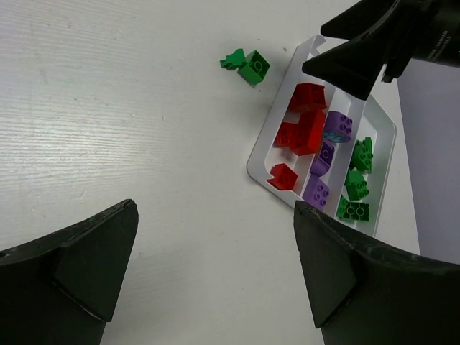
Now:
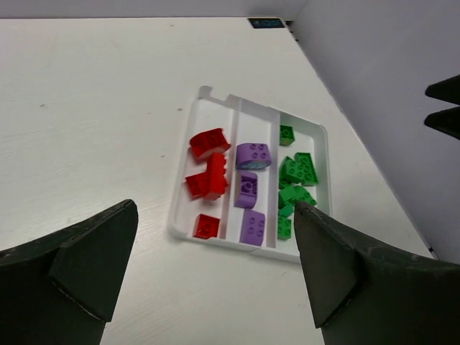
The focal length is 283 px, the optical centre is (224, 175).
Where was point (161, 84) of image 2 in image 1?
[275, 12]
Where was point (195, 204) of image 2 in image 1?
[275, 152]
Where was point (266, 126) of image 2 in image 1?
[347, 102]
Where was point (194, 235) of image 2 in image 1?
[270, 182]
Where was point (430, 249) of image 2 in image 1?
hidden
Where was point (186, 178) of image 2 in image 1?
[281, 123]
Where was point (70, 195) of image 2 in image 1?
[169, 91]
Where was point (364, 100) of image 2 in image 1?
[427, 115]
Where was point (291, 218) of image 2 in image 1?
[347, 199]
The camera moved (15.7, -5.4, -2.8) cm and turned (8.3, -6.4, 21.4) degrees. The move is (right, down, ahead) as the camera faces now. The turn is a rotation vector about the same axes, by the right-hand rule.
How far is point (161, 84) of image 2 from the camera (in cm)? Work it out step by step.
Same point in image 1: (275, 12)
Lens distortion: small
Corrected for the turn = (275, 12) rotated by (-8.3, 6.4, -21.4) degrees = (250, 48)
Shift in x = 250 − 161 = 89 px
Pixels from centre = 250 − 224 = 26 px
Depth = (focal length × move right − pixels from centre × move ahead) ÷ shift = (283 × 15.7 − 26 × (-2.8)) ÷ 89 = (4443.1 − (-72.8)) ÷ 89 = 4515.9 ÷ 89 = 50.7 cm
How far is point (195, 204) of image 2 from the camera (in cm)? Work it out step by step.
Same point in image 1: (275, 152)
Lens distortion: small
Corrected for the turn = (275, 152) rotated by (-8.3, 6.4, -21.4) degrees = (303, 169)
Shift in x = 303 − 195 = 108 px
Pixels from centre = 303 − 224 = 79 px
Depth = (focal length × move right − pixels from centre × move ahead) ÷ shift = (283 × 15.7 − 79 × (-2.8)) ÷ 108 = (4443.1 − (-221.2)) ÷ 108 = 4664.3 ÷ 108 = 43.2 cm
